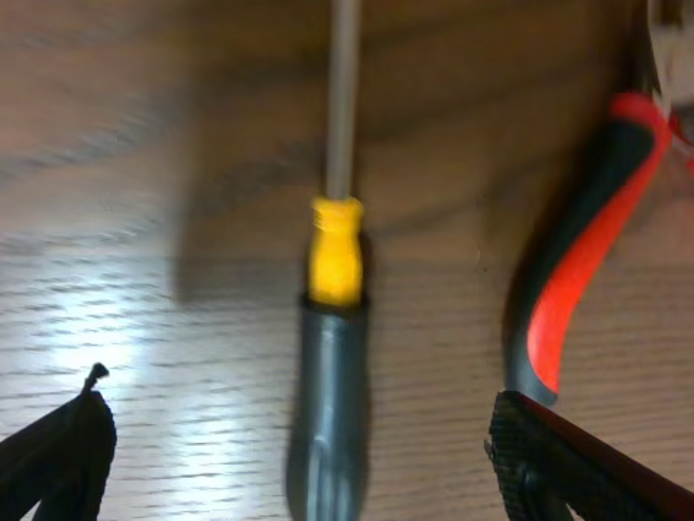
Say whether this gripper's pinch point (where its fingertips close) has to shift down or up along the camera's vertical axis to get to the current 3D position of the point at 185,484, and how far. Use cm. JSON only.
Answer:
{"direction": "down", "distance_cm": 3.3}

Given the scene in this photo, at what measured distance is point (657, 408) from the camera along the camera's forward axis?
0.152 m

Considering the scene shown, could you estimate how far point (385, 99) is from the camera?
10.8cm

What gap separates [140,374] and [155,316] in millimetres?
18

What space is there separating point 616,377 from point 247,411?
0.108m

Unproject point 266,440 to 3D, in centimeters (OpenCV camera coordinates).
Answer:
(-2.4, 5.3, 13.5)

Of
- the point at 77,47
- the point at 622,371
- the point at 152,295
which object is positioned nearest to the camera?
the point at 77,47

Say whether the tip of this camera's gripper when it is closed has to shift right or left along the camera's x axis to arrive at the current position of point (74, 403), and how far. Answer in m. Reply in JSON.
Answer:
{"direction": "left", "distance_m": 0.040}

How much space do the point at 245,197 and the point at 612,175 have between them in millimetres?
85

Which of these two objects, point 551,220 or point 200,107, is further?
point 551,220

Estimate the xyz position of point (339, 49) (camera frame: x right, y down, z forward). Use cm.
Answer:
(-0.2, -4.6, 10.3)

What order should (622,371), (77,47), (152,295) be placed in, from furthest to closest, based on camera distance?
(622,371) → (152,295) → (77,47)

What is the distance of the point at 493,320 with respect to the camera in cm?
13.2

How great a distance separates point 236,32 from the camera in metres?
0.098

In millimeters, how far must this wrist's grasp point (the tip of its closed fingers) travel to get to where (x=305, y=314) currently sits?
28

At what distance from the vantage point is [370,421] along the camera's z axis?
0.453 feet

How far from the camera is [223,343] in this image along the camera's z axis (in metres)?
0.122

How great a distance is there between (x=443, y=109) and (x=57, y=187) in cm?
9.2

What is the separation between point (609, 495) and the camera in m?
0.065

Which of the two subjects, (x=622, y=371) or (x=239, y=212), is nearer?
(x=239, y=212)

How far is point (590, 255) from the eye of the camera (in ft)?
0.377

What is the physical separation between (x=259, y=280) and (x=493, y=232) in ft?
0.199

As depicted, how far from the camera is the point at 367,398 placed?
13.5cm

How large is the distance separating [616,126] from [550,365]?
0.193ft

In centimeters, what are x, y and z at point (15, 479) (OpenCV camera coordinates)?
(-4.5, 3.0, 5.9)

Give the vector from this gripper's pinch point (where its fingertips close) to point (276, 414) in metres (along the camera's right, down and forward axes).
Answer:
(-0.010, 0.009, 0.038)

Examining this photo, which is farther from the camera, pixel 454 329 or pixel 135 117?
pixel 454 329
